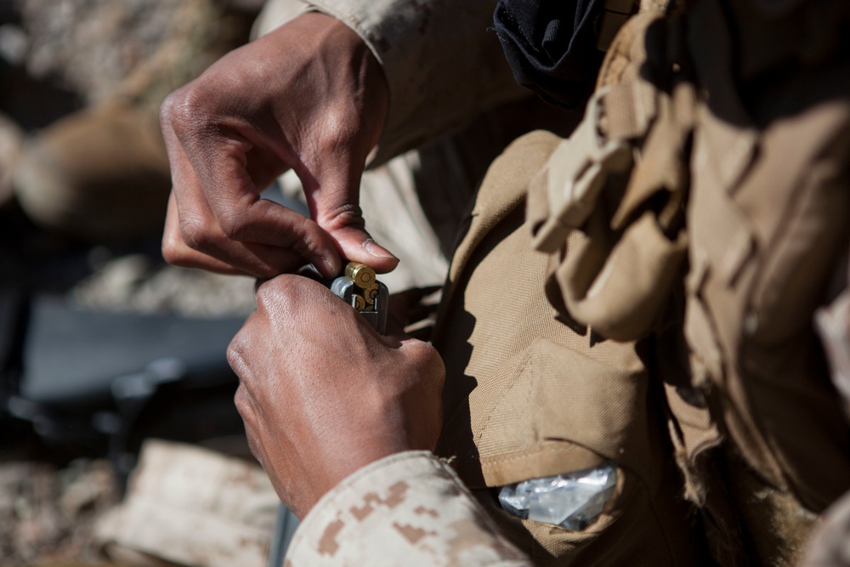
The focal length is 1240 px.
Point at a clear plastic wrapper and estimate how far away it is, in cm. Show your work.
Position in the image: (563, 497)
Opposite edges: (501, 507), (614, 489)
Size in the image = √((614 - 501)² + (507 - 489)²) = 114 px
True size ≈ 5.2 cm
Depth = focal length × true size / size in the image = 1240 × 5.2 / 114 = 56.6 cm
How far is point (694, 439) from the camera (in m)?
0.55
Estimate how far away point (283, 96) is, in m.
0.66
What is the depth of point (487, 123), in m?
0.79
